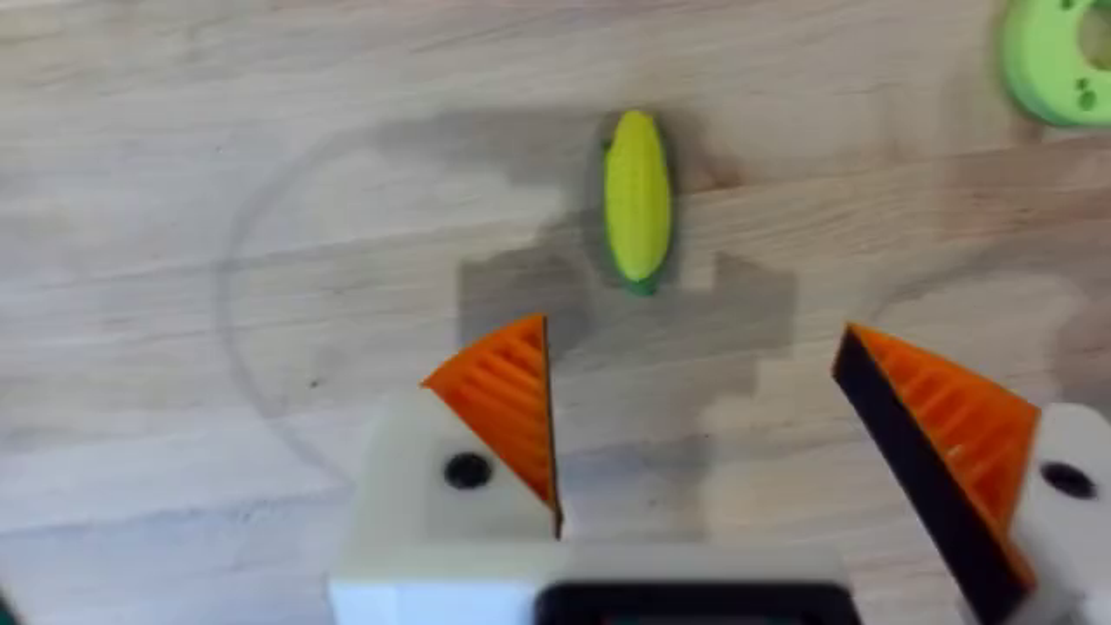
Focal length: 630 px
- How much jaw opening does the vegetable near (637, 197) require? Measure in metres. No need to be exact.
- 0.03m.
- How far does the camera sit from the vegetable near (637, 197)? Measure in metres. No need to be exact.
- 0.31m.
